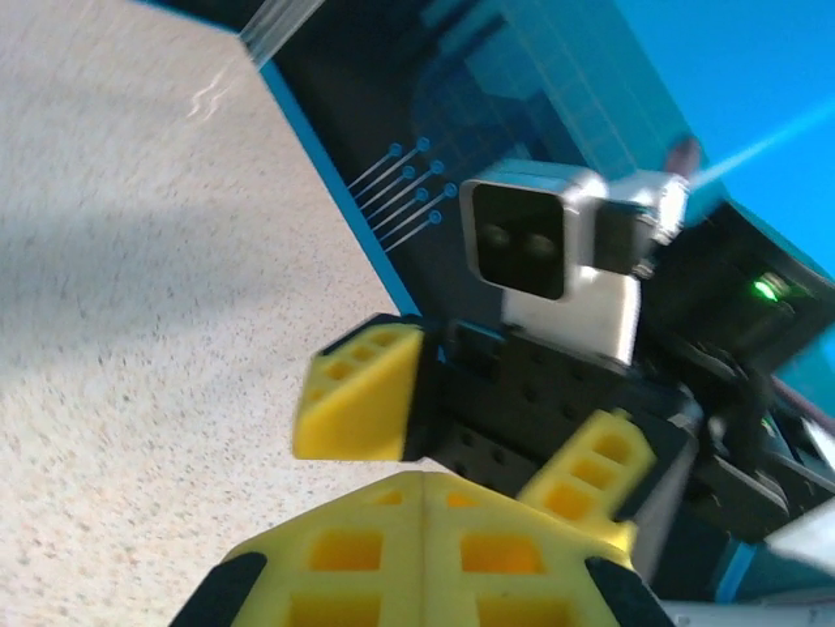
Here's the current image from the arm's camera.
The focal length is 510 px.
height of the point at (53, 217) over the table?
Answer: 0.000 m
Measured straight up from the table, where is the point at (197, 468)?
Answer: 0.000 m
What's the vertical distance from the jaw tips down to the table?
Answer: 0.291 m
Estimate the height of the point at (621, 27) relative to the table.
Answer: 0.400 m
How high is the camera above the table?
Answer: 0.349 m
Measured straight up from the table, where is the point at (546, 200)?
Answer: 0.320 m
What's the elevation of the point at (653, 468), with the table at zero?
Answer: 0.315 m
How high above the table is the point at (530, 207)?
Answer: 0.315 m
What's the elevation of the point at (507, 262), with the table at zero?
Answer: 0.296 m
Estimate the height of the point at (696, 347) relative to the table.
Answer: 0.330 m
